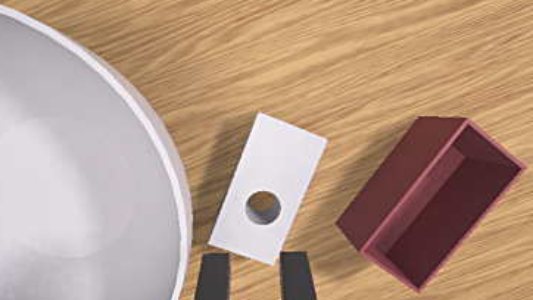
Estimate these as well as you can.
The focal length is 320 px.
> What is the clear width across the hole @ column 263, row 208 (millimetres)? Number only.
29
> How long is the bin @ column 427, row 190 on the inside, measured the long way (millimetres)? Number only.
116
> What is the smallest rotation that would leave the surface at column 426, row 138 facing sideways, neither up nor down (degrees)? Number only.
0
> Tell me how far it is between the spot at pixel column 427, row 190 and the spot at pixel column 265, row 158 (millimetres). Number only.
160
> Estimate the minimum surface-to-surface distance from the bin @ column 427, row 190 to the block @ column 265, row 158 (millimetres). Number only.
48
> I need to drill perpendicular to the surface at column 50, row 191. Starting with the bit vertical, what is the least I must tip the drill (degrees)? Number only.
0
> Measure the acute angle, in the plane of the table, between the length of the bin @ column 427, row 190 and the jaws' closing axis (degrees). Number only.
54
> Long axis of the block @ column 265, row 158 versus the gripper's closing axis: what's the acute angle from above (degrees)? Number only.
68
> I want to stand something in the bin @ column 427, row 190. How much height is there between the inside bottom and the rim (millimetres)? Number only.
61
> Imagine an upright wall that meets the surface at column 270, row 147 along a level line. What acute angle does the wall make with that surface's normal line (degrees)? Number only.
0
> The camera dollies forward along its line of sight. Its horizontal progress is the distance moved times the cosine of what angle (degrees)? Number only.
82
